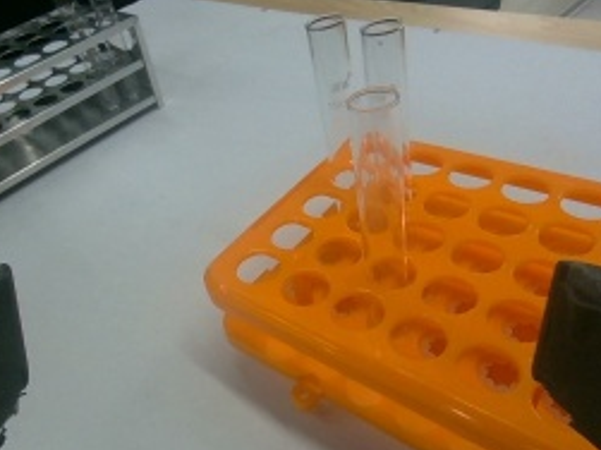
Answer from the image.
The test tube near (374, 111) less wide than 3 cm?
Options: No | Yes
Yes
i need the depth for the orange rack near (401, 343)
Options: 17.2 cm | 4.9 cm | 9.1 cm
17.2 cm
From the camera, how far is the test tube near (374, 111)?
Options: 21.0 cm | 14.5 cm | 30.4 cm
14.5 cm
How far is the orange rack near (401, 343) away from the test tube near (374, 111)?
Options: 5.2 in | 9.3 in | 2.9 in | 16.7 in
2.9 in
